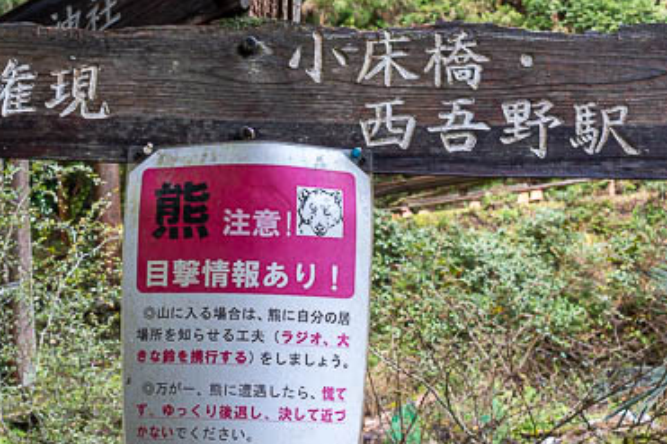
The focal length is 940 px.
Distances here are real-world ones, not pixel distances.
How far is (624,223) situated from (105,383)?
398 inches

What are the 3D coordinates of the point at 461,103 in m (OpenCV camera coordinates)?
(0.28, -0.26, 2.21)

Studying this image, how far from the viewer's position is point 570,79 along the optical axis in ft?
7.35

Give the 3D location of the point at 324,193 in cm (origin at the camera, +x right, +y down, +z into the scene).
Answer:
(-2, -6, 204)

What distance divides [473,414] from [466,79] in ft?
13.6

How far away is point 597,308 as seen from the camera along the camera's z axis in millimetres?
13194

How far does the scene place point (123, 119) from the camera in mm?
2100

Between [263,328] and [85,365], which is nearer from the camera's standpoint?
[263,328]

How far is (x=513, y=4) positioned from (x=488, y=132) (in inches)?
725

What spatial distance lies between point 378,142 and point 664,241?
11.8m

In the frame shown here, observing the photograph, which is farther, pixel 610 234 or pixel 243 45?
pixel 610 234

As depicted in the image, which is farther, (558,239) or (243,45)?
(558,239)

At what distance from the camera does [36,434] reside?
250 inches

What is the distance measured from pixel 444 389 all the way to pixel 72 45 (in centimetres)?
371

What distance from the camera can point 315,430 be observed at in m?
1.95

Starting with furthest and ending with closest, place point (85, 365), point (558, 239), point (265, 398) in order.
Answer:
point (558, 239) > point (85, 365) > point (265, 398)

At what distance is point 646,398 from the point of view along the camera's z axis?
4811mm

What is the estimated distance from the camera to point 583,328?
1263cm

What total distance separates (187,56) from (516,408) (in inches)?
159

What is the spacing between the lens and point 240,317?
1923 mm

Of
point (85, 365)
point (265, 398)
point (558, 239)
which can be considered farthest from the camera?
point (558, 239)

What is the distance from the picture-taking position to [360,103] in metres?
2.16

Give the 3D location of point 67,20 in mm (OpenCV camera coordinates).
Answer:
(-660, -500, 2317)
